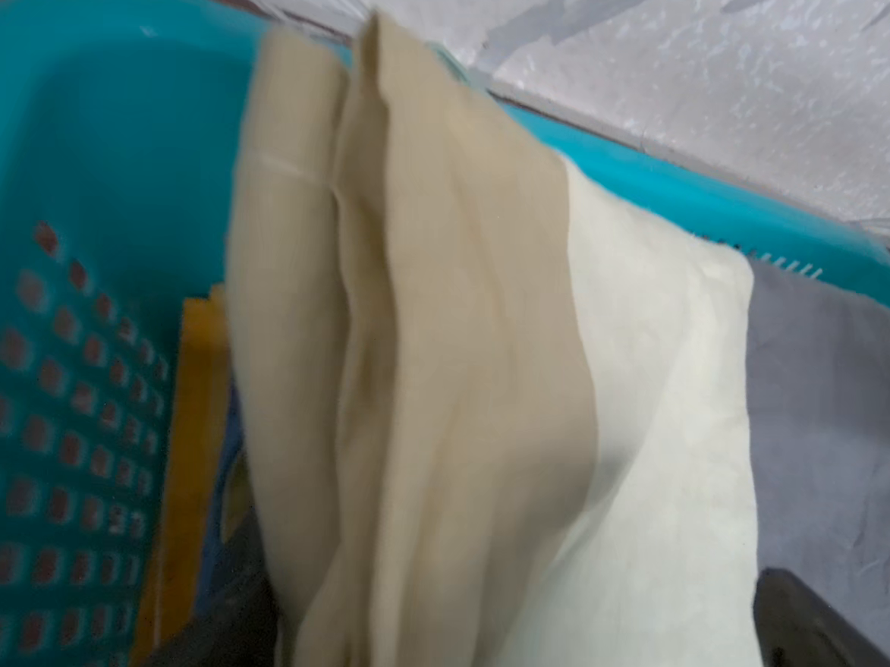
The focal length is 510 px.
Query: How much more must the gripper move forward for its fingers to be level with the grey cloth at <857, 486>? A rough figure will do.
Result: ~8 cm
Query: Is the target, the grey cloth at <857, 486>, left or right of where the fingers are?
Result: right
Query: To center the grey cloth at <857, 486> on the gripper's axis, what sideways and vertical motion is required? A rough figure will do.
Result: right: 13 cm, down: 5 cm
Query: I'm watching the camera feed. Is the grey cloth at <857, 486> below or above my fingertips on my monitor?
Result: above
